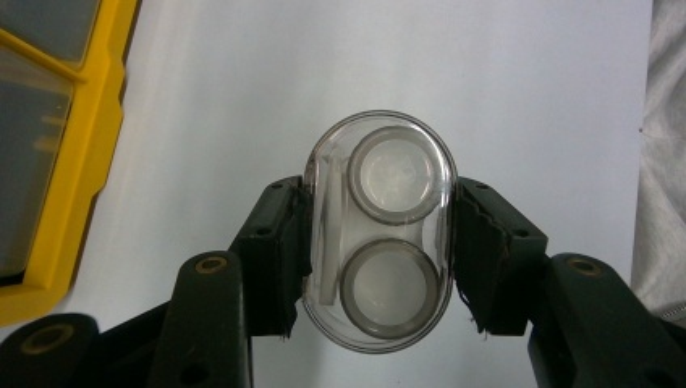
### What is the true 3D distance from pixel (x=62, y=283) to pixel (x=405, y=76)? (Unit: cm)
The segment joining pixel (x=62, y=283) and pixel (x=405, y=76) has a length of 24.1 cm.

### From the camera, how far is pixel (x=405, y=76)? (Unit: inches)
The distance from the camera to pixel (x=405, y=76) is 9.0 in.

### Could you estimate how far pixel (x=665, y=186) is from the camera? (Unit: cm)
The distance from the camera to pixel (x=665, y=186) is 25.9 cm.

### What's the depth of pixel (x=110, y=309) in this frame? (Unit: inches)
The z-distance from the camera to pixel (x=110, y=309) is 8.4 in.

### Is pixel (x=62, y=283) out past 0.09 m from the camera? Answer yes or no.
yes

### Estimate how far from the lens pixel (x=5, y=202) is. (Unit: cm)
From the lens, pixel (x=5, y=202) is about 17.7 cm away.

